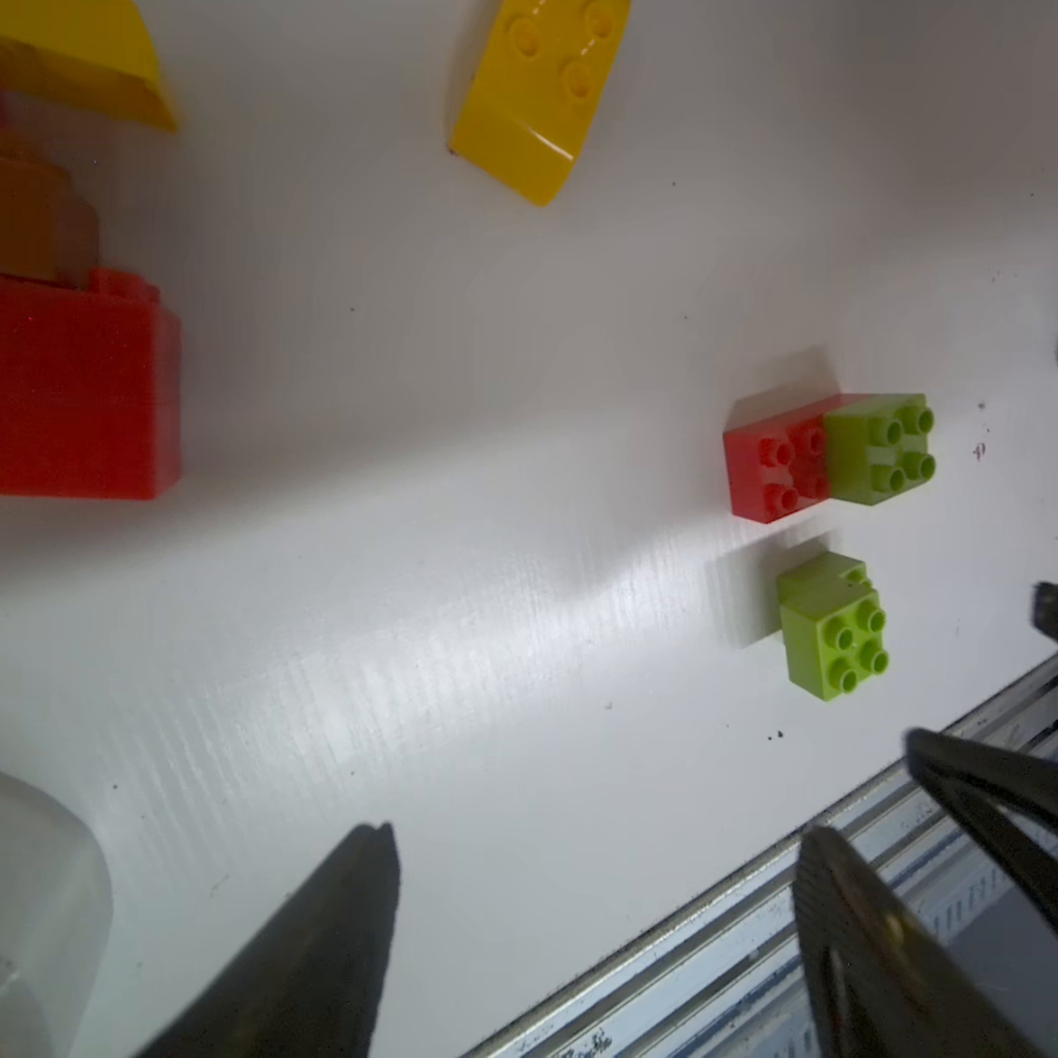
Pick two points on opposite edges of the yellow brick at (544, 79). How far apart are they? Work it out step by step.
Real size ~ 3.2 cm
Edges: (481, 55), (599, 100)
Size in pixels = sqrt((599 - 481)**2 + (100 - 55)**2) = 126 px
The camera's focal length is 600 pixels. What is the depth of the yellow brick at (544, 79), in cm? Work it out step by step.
Distance from the camera = focal length * real size / size in pixels = 600 * 3.2 / 126 = 15.2 cm
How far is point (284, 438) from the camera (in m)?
0.162
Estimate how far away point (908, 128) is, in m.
0.241
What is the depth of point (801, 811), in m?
0.280
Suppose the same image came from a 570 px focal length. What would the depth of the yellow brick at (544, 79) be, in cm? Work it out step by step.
Distance from the camera = focal length * real size / size in pixels = 570 * 3.2 / 126 = 14.5 cm
